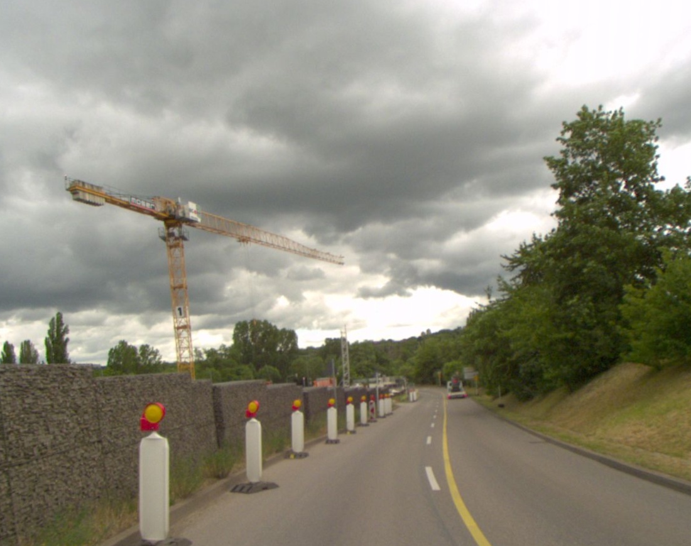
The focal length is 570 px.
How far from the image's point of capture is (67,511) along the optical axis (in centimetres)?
617

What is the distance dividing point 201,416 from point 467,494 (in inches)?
243

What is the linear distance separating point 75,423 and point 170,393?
11.3 feet

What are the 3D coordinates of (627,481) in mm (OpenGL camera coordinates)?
(5206, -3808, -9956)

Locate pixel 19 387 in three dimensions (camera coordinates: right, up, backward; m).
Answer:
(-3.45, -1.22, -5.91)

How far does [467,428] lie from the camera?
25.1 metres

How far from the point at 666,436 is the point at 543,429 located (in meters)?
8.62

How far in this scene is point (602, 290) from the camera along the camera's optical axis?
1082 inches

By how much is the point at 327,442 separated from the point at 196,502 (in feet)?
40.2

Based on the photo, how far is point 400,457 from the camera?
14.7m

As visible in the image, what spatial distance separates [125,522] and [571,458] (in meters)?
10.7

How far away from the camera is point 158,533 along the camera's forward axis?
209 inches

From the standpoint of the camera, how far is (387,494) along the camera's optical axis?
30.4ft

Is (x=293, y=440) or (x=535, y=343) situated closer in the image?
(x=293, y=440)

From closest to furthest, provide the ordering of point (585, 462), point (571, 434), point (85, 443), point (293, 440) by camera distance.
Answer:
point (85, 443), point (585, 462), point (293, 440), point (571, 434)

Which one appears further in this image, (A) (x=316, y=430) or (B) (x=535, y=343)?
(B) (x=535, y=343)

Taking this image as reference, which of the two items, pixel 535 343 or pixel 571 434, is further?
pixel 535 343

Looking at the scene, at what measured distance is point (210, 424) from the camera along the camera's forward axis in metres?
12.7

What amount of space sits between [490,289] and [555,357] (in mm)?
13335

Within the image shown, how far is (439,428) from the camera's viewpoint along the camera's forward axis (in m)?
25.9

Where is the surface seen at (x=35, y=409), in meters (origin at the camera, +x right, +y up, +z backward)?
(-3.40, -1.50, -6.07)

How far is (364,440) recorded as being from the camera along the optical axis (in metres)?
21.1

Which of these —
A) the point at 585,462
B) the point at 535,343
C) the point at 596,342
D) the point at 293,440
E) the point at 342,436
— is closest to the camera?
the point at 585,462
